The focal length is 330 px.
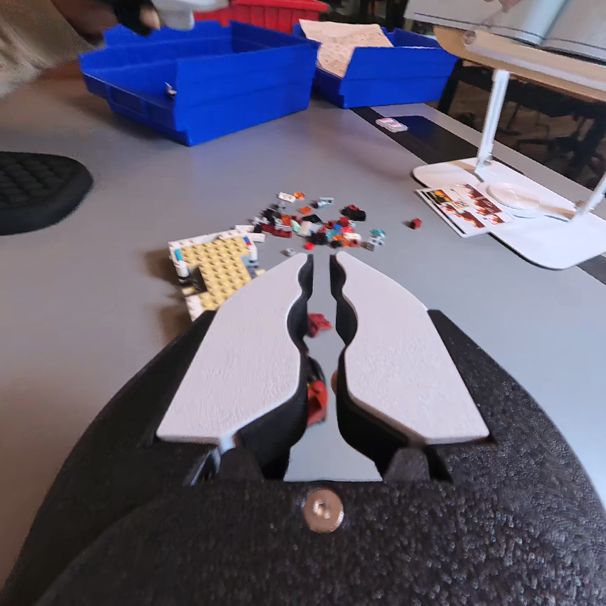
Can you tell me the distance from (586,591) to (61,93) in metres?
0.753

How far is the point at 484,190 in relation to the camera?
40.2 centimetres

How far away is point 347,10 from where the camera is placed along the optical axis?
9.258 ft

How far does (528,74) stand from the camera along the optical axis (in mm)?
290

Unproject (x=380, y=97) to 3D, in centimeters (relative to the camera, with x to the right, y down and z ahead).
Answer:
(15.6, -41.1, 61.7)

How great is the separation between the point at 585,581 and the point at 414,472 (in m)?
0.024

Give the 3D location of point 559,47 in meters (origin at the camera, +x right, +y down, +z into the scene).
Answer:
(0.220, -0.220, 0.253)

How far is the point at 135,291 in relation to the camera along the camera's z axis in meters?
0.265

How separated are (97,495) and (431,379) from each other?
66 millimetres

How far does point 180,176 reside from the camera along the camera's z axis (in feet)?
1.270

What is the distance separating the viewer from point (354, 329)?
0.090 m

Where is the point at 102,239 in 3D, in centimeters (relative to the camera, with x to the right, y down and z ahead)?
(-17.7, -6.0, 30.4)

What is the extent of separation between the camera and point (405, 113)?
2.025ft

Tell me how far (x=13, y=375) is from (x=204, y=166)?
11.49 inches

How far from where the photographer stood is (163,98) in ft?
1.810

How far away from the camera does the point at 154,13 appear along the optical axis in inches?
10.14
